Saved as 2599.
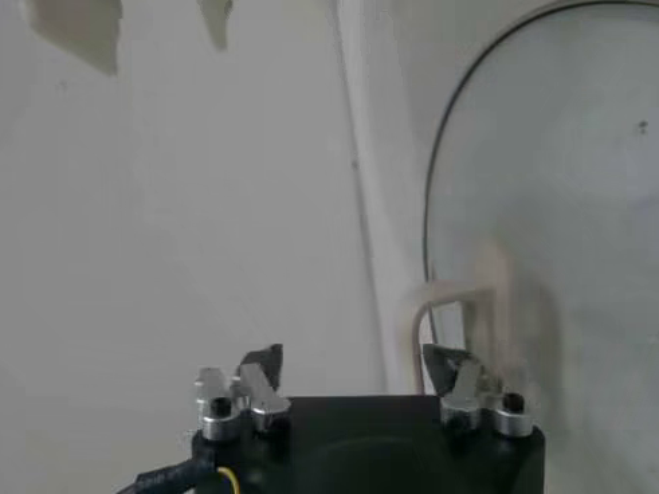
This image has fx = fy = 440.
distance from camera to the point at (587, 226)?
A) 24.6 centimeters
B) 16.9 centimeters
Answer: B
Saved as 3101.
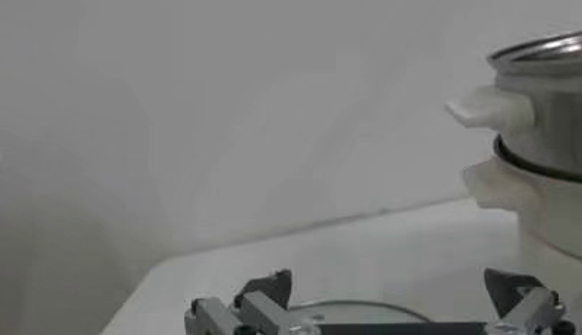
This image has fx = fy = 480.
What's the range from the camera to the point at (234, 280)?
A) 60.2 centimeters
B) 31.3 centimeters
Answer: A
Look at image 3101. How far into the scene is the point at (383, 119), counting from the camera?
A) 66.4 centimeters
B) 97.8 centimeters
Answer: A
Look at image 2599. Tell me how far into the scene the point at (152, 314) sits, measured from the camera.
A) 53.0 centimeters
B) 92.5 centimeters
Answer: A
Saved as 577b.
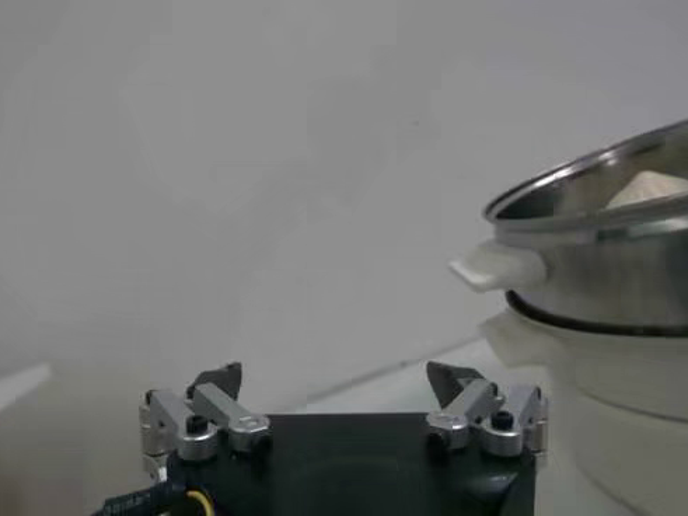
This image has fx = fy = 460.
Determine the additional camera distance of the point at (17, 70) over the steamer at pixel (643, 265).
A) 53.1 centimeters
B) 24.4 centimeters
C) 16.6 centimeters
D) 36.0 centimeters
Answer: D
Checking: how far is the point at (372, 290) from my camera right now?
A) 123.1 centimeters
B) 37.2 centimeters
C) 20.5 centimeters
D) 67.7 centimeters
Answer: D
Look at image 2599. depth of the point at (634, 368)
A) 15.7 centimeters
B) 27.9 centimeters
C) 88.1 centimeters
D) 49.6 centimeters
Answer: A
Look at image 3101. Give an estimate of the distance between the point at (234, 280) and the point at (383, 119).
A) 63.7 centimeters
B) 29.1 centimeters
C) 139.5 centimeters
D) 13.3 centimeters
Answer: B
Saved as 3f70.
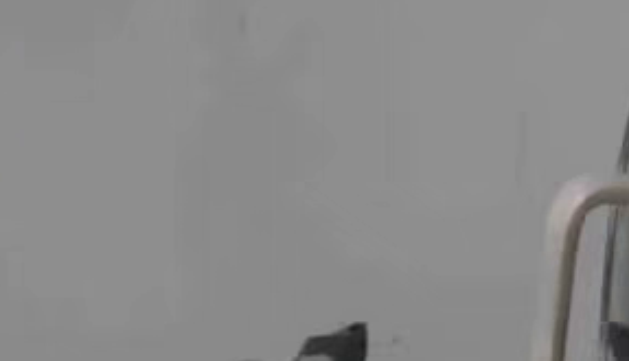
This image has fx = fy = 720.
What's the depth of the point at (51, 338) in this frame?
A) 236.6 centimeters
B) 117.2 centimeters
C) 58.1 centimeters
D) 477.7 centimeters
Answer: C
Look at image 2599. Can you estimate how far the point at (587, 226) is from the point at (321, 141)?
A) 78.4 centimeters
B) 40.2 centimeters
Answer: B
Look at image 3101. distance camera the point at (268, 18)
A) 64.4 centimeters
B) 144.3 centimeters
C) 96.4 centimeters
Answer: A
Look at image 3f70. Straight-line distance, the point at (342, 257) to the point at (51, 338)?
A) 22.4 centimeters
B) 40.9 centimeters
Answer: A
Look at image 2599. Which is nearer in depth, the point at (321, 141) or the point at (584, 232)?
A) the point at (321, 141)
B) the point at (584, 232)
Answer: B
